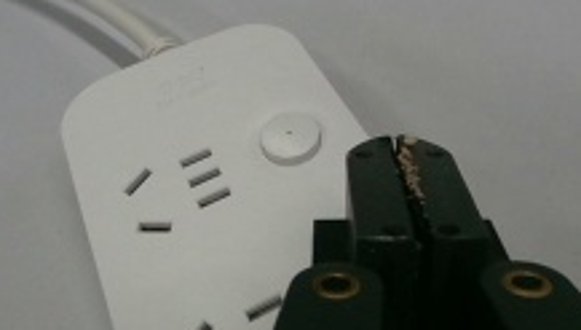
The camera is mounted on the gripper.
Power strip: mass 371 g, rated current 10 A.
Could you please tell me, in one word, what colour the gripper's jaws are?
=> Black
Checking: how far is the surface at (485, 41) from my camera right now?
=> 0.194 m
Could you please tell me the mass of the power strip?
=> 371 g
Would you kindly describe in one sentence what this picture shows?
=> A dark gripper is positioned over a white power strip with a round button and several socket slots, lying on a plain grey surface.
